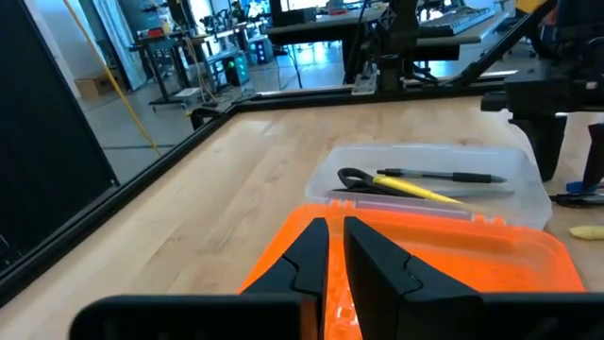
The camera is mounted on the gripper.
Test item: indicate whether the black pen @ <466, 178> is located left or right of the gripper.

right

What's the approach-axis offset to the black pen @ <466, 178> from the fingertips in centimeters?

~23.3cm

